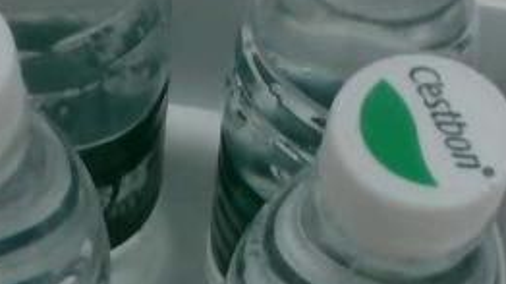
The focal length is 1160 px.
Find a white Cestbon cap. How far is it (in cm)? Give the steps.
Pixel: (418, 155)
Opposite edges: (383, 258), (449, 60)
Size in the image = √((449 − 383)² + (258 − 60)²) = 209 px
Physical size ≈ 3.5 cm
Distance from the camera = focal length × physical size / size in the image = 1160 × 3.5 / 209 = 19.4 cm
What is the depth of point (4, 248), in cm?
22.1
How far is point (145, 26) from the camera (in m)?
0.274
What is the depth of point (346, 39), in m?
0.245
